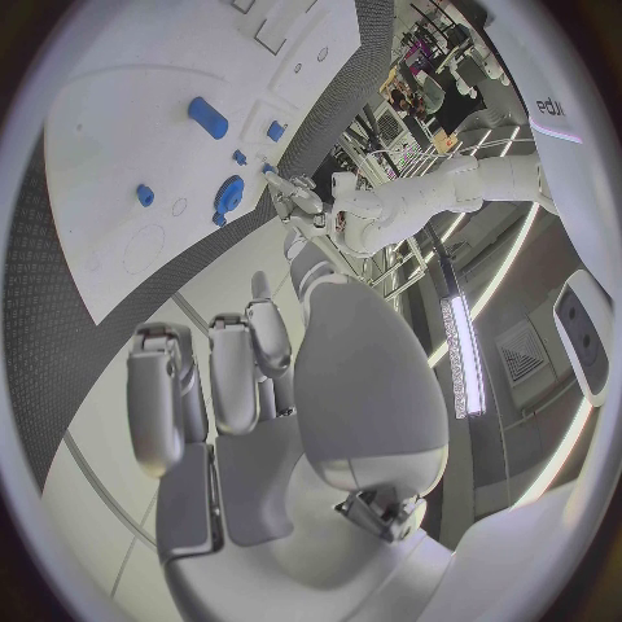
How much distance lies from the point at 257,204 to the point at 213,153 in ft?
0.879

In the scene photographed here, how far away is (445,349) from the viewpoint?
4.188 feet

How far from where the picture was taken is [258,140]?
8.70 inches

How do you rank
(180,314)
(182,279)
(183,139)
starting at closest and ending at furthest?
(183,139)
(182,279)
(180,314)

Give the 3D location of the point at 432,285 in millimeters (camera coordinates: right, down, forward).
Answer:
(2227, -362, 2582)

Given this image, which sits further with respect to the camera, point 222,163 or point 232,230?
point 232,230

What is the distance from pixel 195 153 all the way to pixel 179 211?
0.073m

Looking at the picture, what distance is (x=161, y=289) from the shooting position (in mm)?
265

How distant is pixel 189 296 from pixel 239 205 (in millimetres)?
796

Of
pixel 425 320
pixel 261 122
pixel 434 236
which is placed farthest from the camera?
pixel 425 320

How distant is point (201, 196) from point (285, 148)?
0.219 meters

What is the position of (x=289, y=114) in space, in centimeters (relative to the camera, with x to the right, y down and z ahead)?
(-2.6, -26.8, 22.5)

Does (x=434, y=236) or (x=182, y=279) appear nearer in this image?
(x=182, y=279)

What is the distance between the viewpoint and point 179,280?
315mm

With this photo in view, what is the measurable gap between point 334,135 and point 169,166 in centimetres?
59.2

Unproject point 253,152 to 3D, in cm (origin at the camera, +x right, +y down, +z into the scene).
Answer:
(-8.6, -21.4, 24.0)

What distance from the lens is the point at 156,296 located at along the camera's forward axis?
259 mm

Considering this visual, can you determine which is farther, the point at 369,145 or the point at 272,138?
the point at 369,145

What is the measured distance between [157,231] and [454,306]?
0.854 meters

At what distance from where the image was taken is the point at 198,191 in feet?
0.645

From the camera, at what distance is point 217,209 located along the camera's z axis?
0.256 m

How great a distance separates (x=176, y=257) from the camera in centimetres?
25.3

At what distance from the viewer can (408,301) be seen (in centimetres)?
285.8
